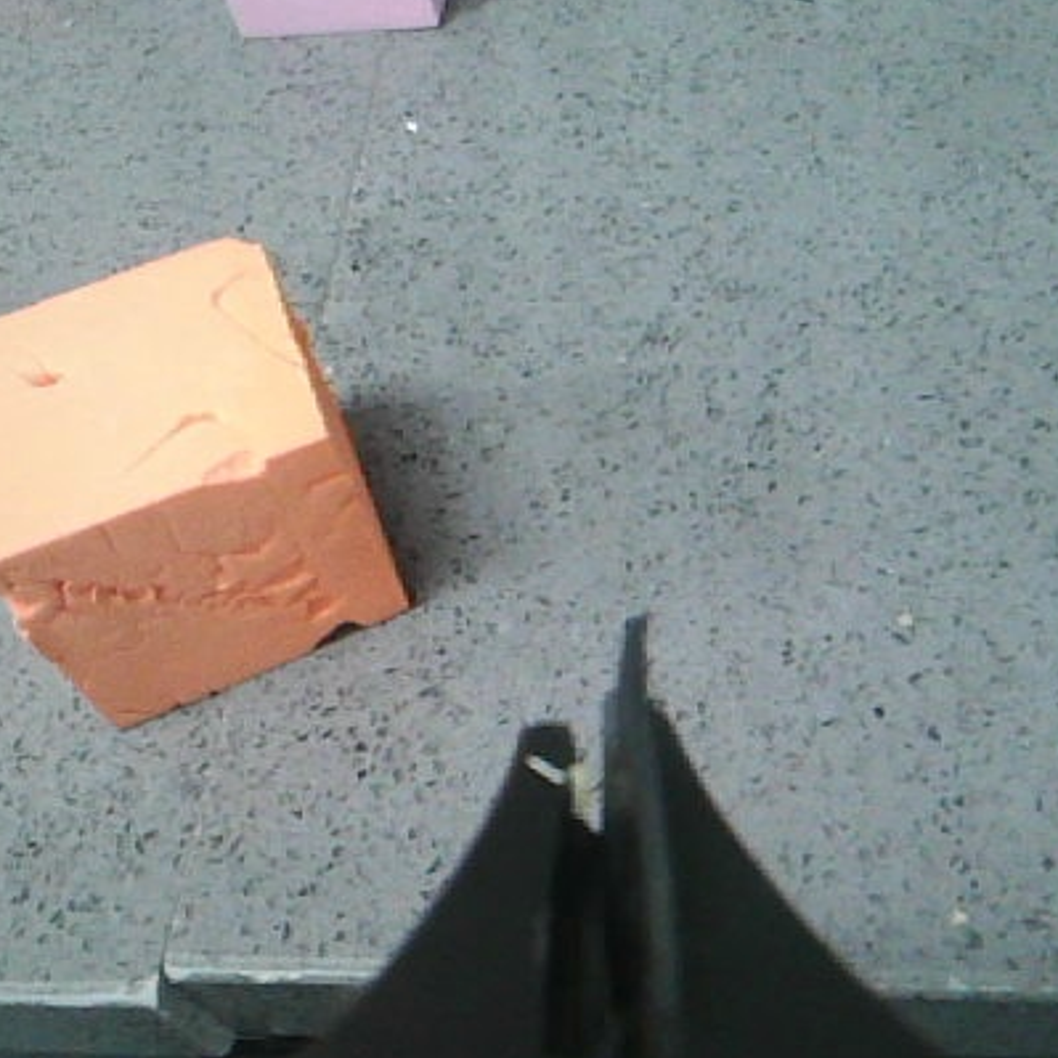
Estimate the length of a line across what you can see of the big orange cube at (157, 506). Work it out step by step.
Actual span ≈ 8.2 cm
Endpoints: (77, 290), (225, 685)
Span in the image = √((225 − 77)² + (685 − 290)²) = 422 px
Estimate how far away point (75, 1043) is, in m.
0.243
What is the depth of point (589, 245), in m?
0.329
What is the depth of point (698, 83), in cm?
36.2
